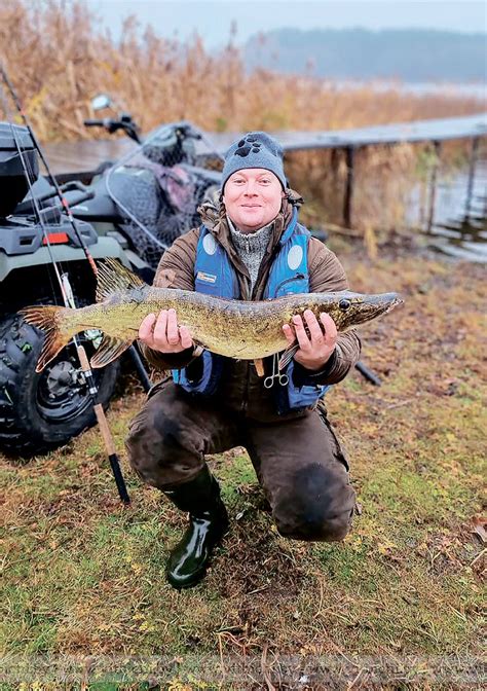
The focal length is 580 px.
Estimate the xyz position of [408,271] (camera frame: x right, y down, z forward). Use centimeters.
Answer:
(215, -96, 756)

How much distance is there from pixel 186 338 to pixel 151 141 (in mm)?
2782

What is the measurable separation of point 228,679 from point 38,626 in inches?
29.1

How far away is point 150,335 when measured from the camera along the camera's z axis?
203 cm

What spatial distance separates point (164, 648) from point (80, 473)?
3.86ft

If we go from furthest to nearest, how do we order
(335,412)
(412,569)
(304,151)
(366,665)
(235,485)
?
(304,151) > (335,412) > (235,485) > (412,569) > (366,665)

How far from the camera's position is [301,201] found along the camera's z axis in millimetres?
2367

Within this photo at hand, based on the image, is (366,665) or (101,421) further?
(101,421)

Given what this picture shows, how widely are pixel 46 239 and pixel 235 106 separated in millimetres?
9171

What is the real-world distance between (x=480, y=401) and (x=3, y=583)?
10.3ft

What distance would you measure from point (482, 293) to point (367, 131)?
670 centimetres

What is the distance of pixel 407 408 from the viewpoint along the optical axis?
155 inches

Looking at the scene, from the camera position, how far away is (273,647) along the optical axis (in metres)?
2.14

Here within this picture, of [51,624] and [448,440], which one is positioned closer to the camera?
[51,624]

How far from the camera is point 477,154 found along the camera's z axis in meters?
15.0

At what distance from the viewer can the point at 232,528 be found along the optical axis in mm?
2701

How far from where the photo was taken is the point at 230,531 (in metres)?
2.68

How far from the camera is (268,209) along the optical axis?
2238 millimetres

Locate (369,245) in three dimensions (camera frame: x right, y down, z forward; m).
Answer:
(1.91, -1.52, 8.82)

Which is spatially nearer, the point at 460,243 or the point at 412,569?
the point at 412,569

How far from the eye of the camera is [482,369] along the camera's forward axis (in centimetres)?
455

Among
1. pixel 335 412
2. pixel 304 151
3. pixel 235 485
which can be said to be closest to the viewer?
pixel 235 485

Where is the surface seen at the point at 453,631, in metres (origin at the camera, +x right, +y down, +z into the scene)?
(0.80, 1.09, 2.22)
